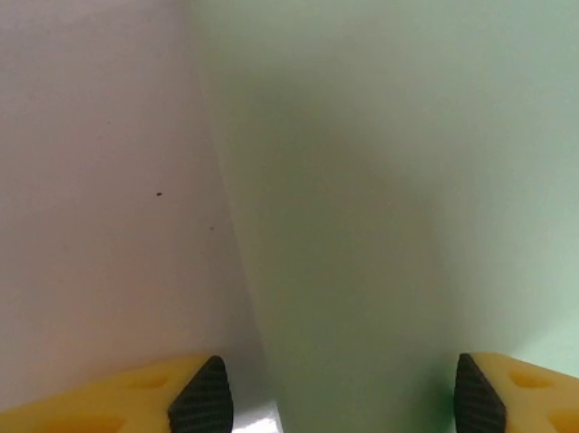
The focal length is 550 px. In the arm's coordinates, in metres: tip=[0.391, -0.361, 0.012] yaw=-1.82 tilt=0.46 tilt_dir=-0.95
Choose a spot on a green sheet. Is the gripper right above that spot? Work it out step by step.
Green sheet: pixel (433, 56)
Where the gripper would land: (335, 372)
Error right in the picture ≈ 0.017 m
Error up in the picture ≈ 0.054 m
Picture right, in the arm's axes = (cos(yaw), sin(yaw)) = (cos(-1.82), sin(-1.82)) = (-0.247, -0.969)
Picture up, in the arm's axes = (-sin(yaw), cos(yaw)) = (0.969, -0.247)
Move = error right × picture right + error up × picture up = 0.017 × (-0.247, -0.969) + 0.054 × (0.969, -0.247) = (0.048, -0.030) m
Target = tip + move = (0.391, -0.361) + (0.048, -0.030) = (0.439, -0.391) m
Length of the move = √(0.048² + (-0.030)²) = 0.057 m
Lined up (within 0.02 m)? 0.057 ≥ 0.02, so no
